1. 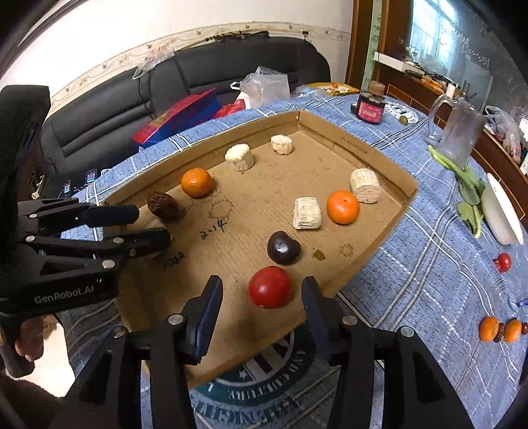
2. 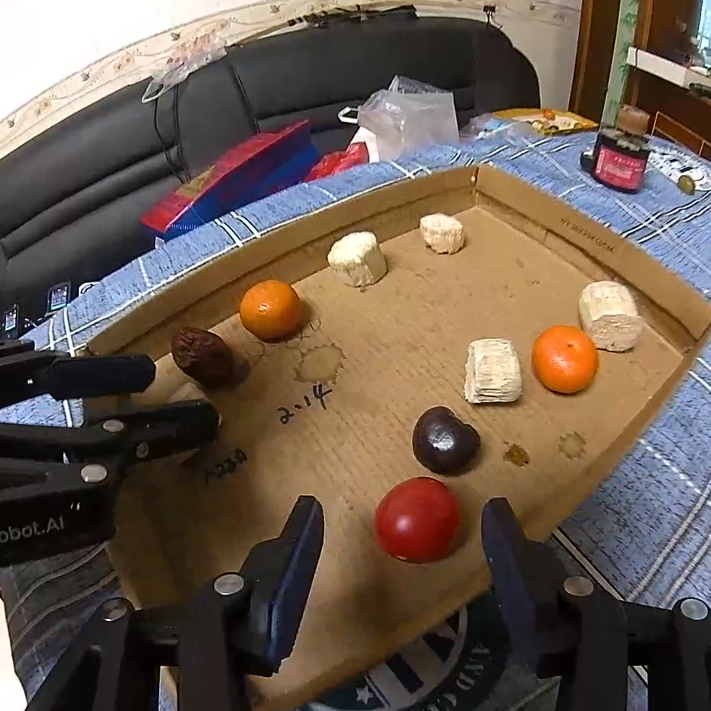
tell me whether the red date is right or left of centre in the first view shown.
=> left
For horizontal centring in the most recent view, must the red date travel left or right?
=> right
